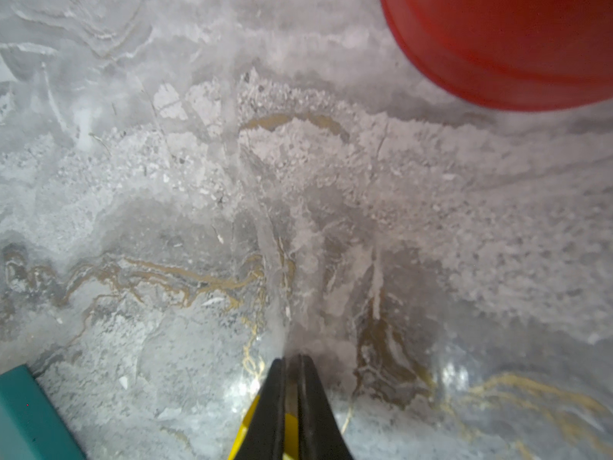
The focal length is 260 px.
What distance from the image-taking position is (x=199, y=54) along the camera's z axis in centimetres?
9.5

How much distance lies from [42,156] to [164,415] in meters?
0.130

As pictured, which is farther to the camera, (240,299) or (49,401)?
(49,401)

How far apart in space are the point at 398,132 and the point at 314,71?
0.034 m

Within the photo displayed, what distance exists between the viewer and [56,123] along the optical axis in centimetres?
11.4

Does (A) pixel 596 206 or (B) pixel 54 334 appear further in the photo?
(B) pixel 54 334

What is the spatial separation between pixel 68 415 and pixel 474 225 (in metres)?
0.209

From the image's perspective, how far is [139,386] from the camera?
11.9cm

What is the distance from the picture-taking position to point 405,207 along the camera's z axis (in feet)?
0.280

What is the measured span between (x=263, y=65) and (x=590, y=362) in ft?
0.439

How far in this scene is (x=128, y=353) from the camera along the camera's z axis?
0.119 m

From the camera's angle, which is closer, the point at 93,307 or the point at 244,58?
the point at 244,58

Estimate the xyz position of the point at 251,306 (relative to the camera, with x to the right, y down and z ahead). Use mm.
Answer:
(-22, 28, 102)

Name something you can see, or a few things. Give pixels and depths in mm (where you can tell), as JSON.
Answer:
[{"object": "red cup", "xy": [538, 48]}, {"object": "yellow block", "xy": [291, 439], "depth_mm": 62}]

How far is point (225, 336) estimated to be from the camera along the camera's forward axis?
0.106 m

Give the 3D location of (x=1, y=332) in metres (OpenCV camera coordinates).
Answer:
(-0.175, 0.055, 0.139)

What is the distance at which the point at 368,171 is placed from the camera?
8.7 cm

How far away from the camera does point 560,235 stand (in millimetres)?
77
